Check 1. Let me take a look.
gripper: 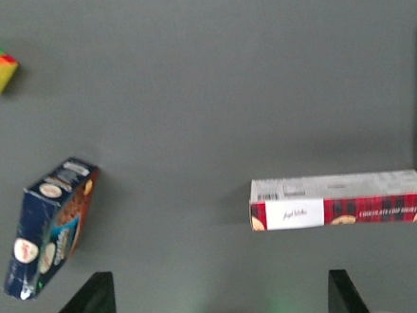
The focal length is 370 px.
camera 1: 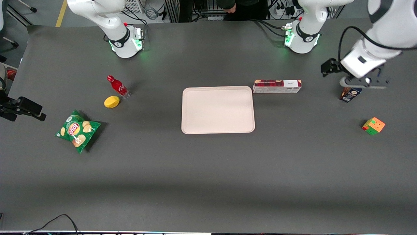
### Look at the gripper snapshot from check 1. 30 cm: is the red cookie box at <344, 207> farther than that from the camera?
Yep

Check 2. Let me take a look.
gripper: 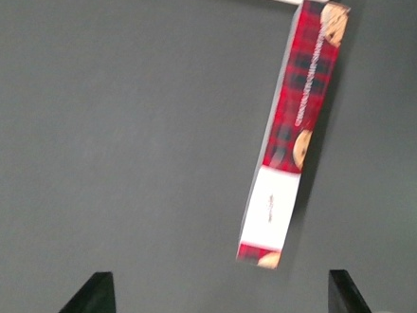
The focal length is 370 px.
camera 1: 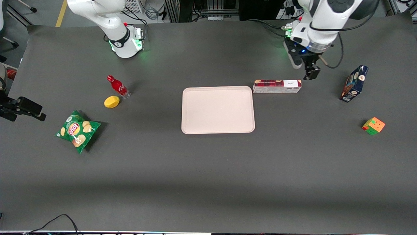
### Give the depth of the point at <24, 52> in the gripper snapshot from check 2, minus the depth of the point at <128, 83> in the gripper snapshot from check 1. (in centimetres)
-11.3

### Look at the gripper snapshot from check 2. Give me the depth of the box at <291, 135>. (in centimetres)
30.8

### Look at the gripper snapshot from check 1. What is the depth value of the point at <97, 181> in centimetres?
56.8

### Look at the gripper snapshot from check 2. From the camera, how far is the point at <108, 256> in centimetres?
44.2

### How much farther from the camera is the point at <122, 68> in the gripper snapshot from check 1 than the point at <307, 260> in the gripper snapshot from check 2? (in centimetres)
8.9

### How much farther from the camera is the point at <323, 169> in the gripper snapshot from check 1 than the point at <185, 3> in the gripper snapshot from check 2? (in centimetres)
14.7

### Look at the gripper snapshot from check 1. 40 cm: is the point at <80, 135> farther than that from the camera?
Yep

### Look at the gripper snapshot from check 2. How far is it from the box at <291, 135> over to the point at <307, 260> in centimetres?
18.4

